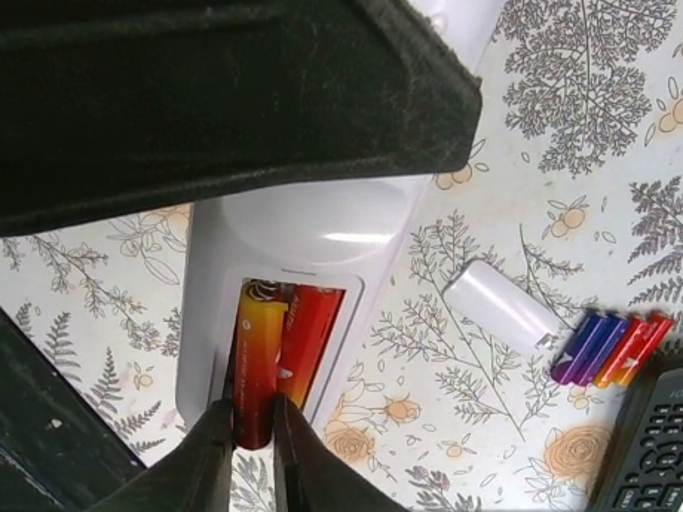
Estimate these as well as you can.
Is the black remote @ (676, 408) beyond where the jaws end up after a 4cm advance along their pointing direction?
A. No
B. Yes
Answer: B
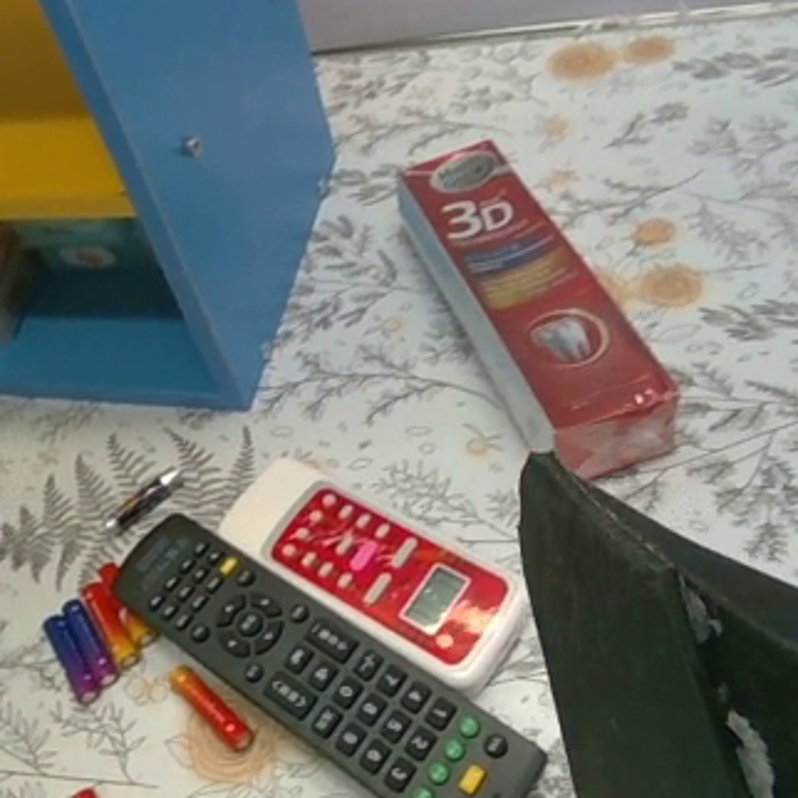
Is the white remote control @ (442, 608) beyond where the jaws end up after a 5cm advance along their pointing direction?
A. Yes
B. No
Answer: A
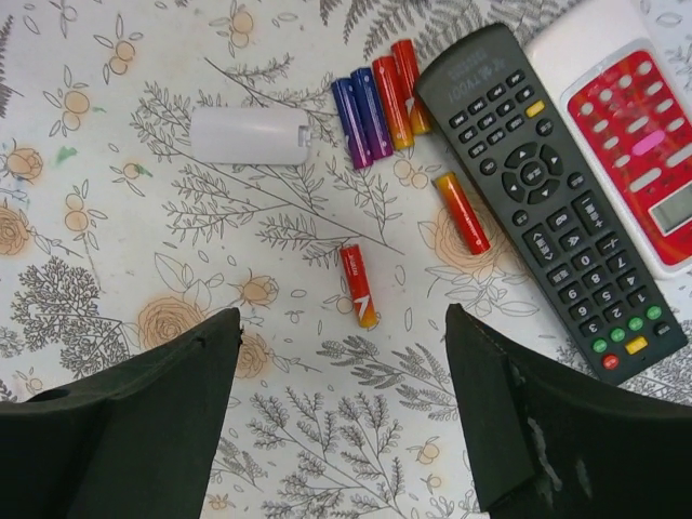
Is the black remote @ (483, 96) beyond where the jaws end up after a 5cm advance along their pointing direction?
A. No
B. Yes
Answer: B
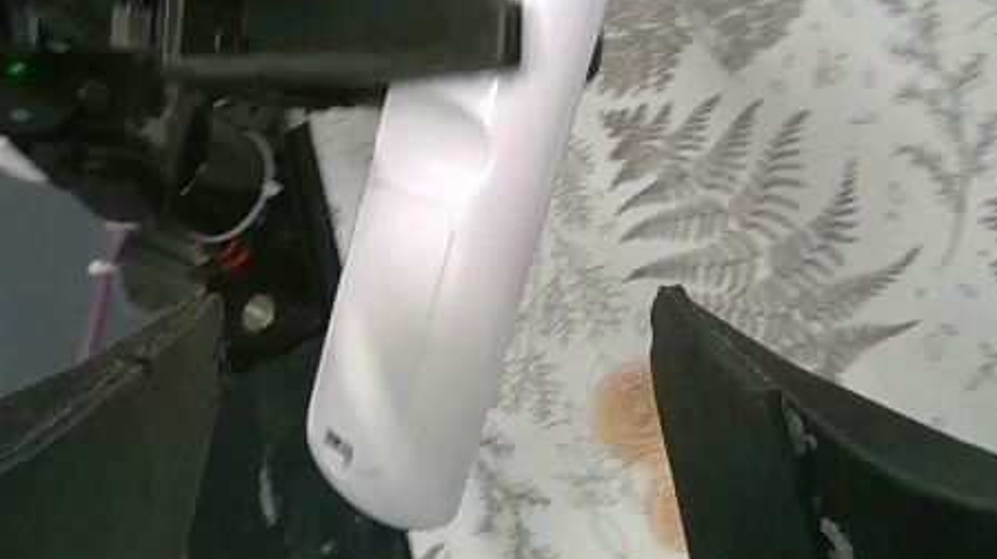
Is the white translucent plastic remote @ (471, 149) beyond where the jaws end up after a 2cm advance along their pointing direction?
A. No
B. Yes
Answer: B
